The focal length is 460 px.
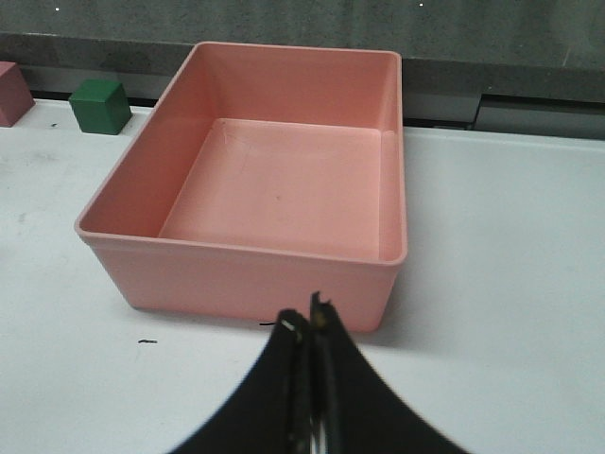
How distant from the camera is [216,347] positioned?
380 millimetres

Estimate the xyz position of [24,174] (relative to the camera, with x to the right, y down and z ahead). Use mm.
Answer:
(-317, -48, 541)

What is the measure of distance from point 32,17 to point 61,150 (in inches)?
7.97

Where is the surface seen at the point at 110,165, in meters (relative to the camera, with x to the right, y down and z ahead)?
(-0.223, -0.059, 0.551)

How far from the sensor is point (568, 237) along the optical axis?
0.466 m

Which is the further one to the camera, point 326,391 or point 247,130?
point 247,130

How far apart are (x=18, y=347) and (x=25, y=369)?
0.024 metres

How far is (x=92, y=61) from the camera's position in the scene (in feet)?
1.976

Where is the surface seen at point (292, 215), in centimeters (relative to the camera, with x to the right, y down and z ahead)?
(-0.7, -0.1, 48.5)

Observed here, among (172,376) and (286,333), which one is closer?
(286,333)

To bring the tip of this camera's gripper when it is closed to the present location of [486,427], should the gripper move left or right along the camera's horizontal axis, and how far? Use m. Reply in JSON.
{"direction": "right", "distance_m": 0.130}

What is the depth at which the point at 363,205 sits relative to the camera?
0.495m

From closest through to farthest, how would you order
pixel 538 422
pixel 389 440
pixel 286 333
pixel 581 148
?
pixel 389 440
pixel 286 333
pixel 538 422
pixel 581 148

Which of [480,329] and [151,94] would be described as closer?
[480,329]

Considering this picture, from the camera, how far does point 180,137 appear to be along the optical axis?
50.2cm

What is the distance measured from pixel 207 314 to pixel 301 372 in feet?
1.059

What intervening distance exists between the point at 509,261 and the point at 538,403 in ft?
0.453

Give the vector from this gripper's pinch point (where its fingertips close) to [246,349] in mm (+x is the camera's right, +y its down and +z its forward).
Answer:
(-46, 76, 262)

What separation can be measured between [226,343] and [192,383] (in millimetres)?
40

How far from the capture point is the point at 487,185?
52.1 cm

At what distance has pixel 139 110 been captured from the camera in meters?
0.631

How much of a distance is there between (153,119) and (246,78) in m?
0.166

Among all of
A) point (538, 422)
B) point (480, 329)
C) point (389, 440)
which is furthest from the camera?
point (480, 329)

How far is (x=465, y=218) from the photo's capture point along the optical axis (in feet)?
1.590

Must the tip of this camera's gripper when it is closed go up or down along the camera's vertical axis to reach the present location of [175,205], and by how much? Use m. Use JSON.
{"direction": "up", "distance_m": 0.043}

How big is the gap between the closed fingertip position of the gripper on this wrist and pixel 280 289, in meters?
0.238

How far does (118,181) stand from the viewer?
387 millimetres
